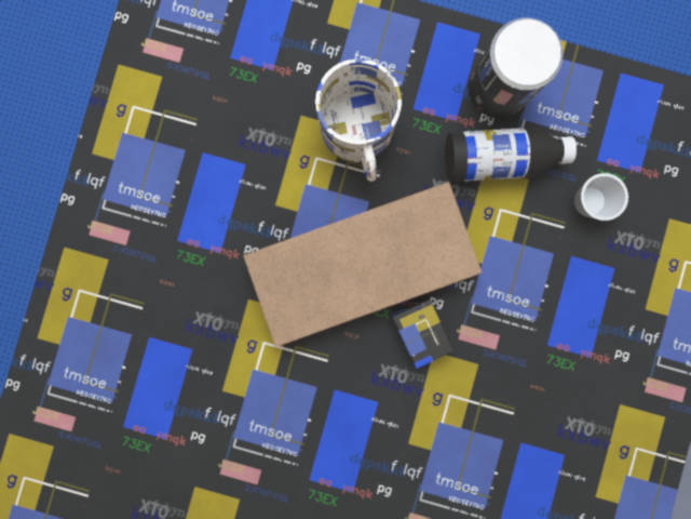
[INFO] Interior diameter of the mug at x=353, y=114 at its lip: 0.081 meters
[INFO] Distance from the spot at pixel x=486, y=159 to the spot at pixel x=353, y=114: 0.167 meters
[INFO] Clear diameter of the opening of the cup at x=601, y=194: 0.047 meters
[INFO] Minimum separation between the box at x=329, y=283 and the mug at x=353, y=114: 0.030 meters
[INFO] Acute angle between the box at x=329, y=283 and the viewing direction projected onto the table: 71°
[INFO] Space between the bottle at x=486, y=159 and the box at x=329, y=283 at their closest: 0.004 meters
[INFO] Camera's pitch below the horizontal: 88°
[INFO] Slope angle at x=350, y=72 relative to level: 90°
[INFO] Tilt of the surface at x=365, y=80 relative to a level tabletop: 90°
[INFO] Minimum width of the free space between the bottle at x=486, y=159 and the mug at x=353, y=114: 0.062 meters
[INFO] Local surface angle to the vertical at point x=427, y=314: 90°
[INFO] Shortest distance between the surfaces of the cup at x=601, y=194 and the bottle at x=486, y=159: 0.027 meters
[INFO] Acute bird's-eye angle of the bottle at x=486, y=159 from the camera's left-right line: 4°
